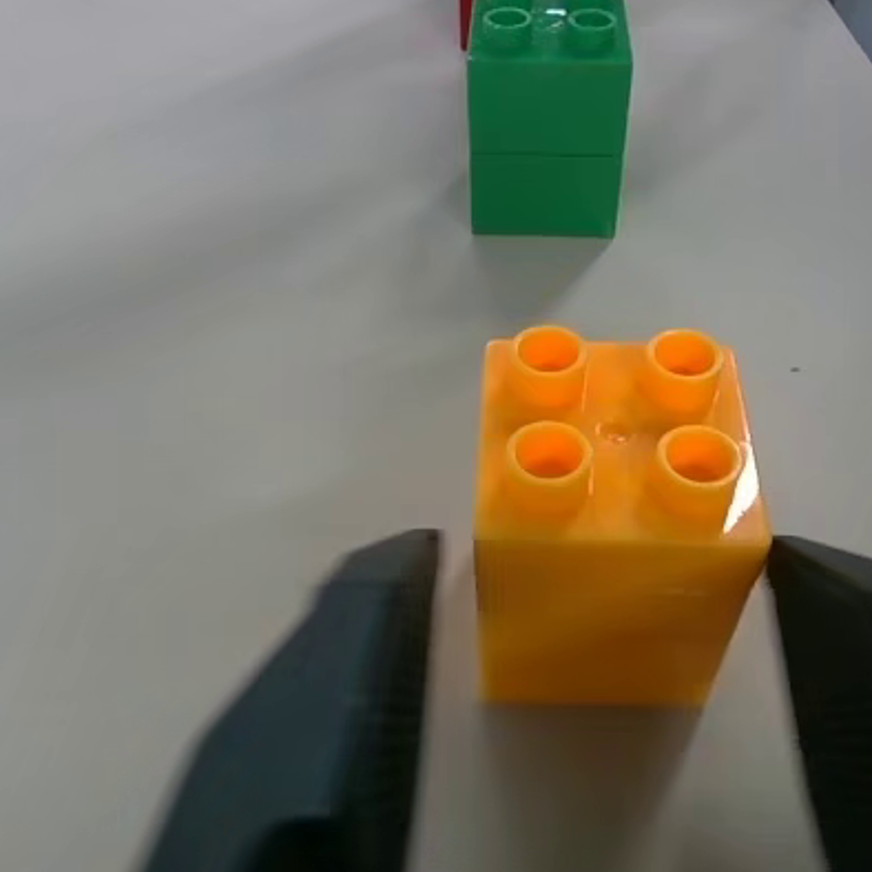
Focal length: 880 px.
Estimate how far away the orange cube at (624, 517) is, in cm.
9.6
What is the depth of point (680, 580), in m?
0.097
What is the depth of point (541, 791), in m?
0.107
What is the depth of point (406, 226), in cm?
20.1
